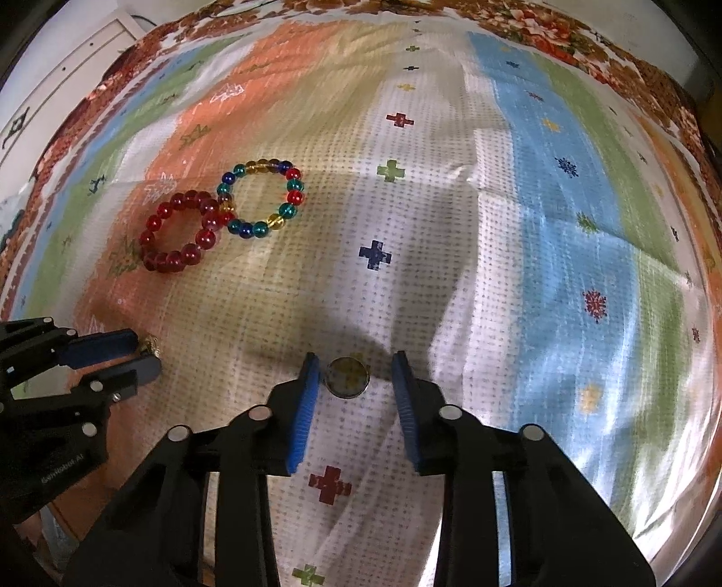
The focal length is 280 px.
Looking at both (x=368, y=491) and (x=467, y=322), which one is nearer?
(x=368, y=491)

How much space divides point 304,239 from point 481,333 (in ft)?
0.344

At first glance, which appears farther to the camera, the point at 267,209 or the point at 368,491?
the point at 267,209

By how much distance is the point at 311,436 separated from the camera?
0.115 meters

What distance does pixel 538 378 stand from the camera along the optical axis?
0.387 ft

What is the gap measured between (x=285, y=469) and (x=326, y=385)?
0.198ft

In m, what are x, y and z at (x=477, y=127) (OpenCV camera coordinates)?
(0.090, -0.129, 0.170)

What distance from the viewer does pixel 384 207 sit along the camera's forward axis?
150 millimetres

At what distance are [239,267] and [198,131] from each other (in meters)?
0.176

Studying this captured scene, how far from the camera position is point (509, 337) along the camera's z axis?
0.125 m

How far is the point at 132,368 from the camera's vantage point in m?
0.109

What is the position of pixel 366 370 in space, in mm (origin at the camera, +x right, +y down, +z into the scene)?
(3, 34, 124)

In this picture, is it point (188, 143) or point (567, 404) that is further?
point (188, 143)

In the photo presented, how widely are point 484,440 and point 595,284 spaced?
143mm

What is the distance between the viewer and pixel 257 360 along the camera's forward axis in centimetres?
12.9

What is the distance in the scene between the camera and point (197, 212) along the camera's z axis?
16.4 centimetres

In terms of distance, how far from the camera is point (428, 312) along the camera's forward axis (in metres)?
0.130

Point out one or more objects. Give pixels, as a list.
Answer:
- silver ring (347, 378)
- white cabinet (67, 67)
